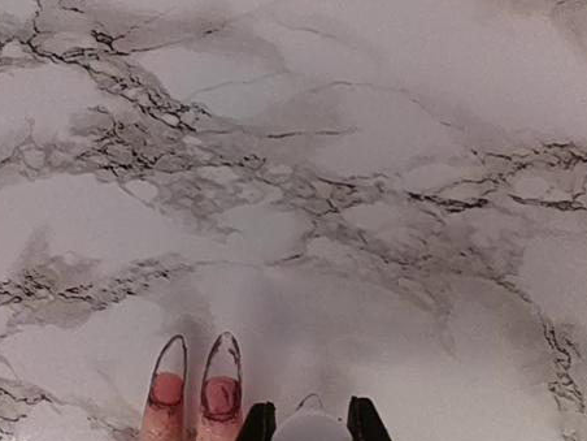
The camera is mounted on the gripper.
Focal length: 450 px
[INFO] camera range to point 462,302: 15.2 cm
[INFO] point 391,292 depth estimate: 15.4 cm
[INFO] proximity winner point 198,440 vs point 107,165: Point 198,440
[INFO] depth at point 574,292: 15.0 cm
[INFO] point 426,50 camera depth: 16.4 cm
